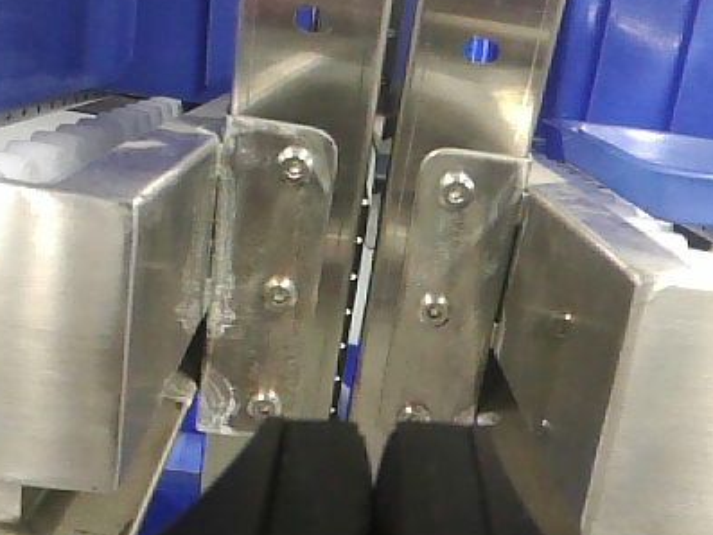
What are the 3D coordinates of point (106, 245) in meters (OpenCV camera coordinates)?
(-0.054, -0.005, 0.196)

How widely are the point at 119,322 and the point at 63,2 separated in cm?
37.6

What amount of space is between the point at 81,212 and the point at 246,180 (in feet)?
0.407

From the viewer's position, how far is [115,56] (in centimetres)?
62.3

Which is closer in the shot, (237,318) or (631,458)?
(631,458)

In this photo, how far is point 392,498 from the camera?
0.094 meters

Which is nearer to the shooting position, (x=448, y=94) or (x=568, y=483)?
(x=568, y=483)

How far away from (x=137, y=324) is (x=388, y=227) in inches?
5.43

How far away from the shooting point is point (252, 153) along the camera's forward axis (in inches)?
12.20

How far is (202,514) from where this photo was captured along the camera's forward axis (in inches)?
3.49

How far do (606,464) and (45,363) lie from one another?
5.19 inches

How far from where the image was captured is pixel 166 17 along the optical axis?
0.652 meters

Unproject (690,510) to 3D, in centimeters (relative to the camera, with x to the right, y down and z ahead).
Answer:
(8.0, 5.8, 21.4)

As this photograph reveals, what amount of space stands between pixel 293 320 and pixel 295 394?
0.031 meters

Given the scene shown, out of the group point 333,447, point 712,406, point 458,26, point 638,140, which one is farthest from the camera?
point 638,140

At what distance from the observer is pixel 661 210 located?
504 mm

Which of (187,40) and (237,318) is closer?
(237,318)

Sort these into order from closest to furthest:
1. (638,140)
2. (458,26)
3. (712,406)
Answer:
1. (712,406)
2. (458,26)
3. (638,140)

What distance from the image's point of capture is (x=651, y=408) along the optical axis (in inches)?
8.21

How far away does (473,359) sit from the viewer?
347 millimetres

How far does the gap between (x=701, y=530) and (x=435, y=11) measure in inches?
7.39

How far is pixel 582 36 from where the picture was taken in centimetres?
72.0

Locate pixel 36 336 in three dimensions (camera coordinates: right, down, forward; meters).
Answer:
(-0.071, 0.015, 0.198)
